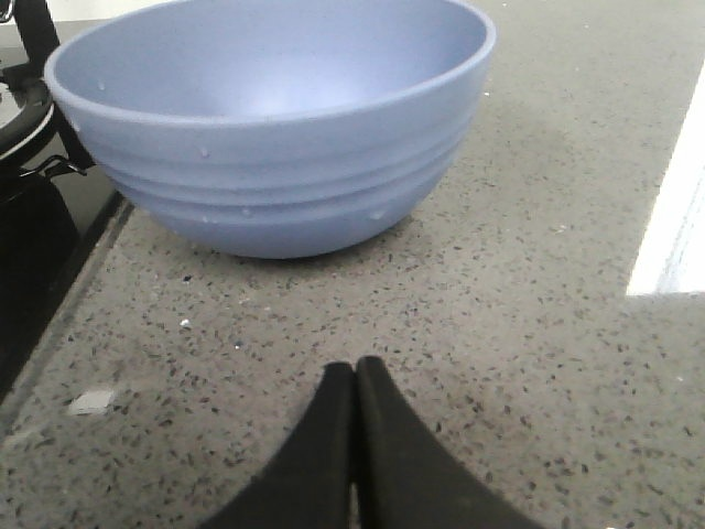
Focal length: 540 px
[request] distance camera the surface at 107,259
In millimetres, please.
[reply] 210
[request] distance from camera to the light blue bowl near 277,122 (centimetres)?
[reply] 12.9
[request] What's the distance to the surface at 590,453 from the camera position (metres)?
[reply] 0.139
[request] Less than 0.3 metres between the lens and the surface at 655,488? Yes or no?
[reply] yes
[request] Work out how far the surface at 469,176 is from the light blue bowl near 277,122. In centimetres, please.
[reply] 14.3
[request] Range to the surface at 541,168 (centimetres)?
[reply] 25.7
